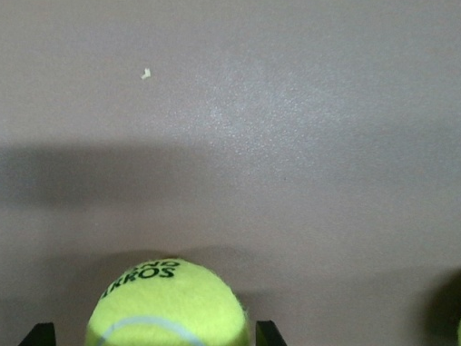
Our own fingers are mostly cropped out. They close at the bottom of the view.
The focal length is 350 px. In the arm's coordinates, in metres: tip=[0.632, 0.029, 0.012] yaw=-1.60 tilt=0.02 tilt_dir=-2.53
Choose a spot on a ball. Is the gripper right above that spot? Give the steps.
Ball: at (168, 341)
Spot straight below the gripper: (156, 330)
Gap right in the picture ≈ 0.007 m
Gap up in the picture ≈ 0.017 m, after correcting for the viewing angle (in raw pixels, the point is below the landing spot)
Picture right, in the arm's axes = (cos(yaw), sin(yaw)) = (cos(-1.60), sin(-1.60)) = (-0.029, -1.000)
Picture up, in the arm's axes = (-sin(yaw), cos(yaw)) = (1.000, -0.029)
Move = gap right × picture right + gap up × picture up = 0.007 × (-0.029, -1.000) + 0.017 × (1.000, -0.029) = (0.017, -0.007) m
Target = tip + move = (0.632, 0.029) + (0.017, -0.007) = (0.649, 0.022) m
Length of the move = √(0.017² + (-0.007)²) = 0.018 m
Lined up (within 0.02 m)? 0.018 < 0.02, so yes
